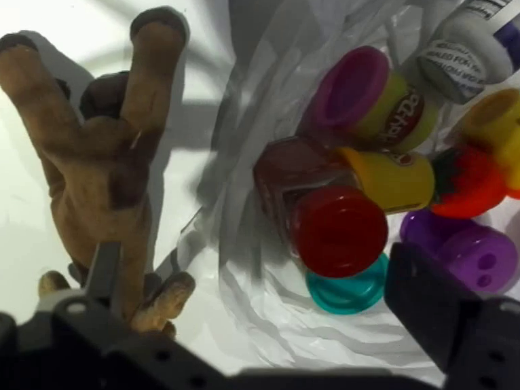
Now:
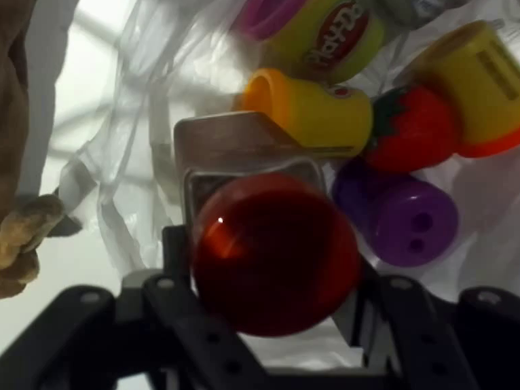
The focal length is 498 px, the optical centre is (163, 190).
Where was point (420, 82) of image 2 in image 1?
[469, 141]
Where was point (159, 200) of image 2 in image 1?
[263, 260]
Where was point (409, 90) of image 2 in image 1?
[462, 151]
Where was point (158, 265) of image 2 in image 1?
[266, 312]
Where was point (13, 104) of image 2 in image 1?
[147, 204]
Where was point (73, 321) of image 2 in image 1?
on the gripper
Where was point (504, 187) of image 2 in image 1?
out of view
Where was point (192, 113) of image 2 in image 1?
hidden
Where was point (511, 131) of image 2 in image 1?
out of view
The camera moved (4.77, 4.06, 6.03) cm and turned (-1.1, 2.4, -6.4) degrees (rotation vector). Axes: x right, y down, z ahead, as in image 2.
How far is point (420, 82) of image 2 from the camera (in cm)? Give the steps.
Same point in image 1: (469, 141)
Lens distortion: small
With the camera's turn undone = (469, 141) rotated by (1.1, -2.4, 6.4) degrees = (445, 165)
Shift in y = 165 − 82 = 83 px
Pixels from centre = 165 − 190 = -25 px
Depth = (focal length × move down − pixels from centre × move ahead) / shift = (498 × 4.06 − (-25) × 6.03) / 83 = (2021.88 − (-150.75)) / 83 = 2172.63 / 83 = 26.2 cm
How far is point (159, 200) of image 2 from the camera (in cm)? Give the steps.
Same point in image 1: (263, 260)
Lens distortion: small
With the camera's turn undone = (263, 260) rotated by (1.1, -2.4, 6.4) degrees = (233, 259)
Shift in x = 233 − 159 = 74 px
Pixels from centre = 233 − 163 = 70 px
Depth = (focal length × move right − pixels from centre × move ahead) / shift = (498 × 4.77 − 70 × 6.03) / 74 = (2375.46 − 422.1) / 74 = 1953.36 / 74 = 26.4 cm
